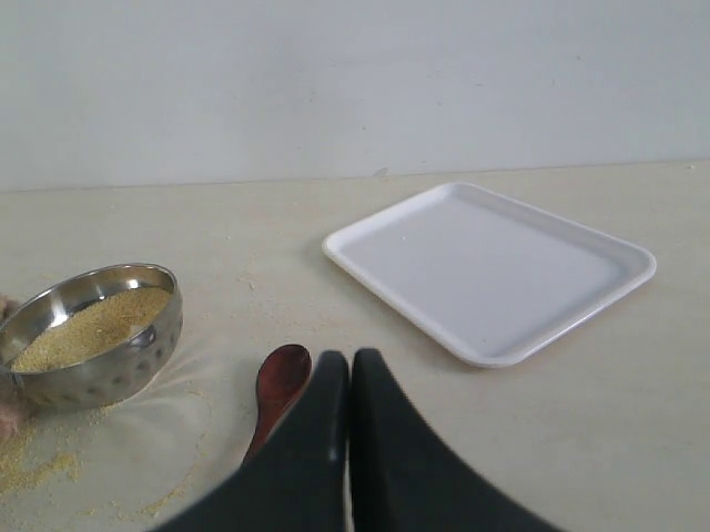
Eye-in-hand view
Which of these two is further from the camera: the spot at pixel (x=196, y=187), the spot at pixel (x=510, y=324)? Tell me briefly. The spot at pixel (x=196, y=187) is deeper.
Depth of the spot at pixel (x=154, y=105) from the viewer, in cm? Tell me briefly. 74.9 centimeters.
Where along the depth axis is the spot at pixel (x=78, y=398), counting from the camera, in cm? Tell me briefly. Somewhere near 38.3 centimeters.
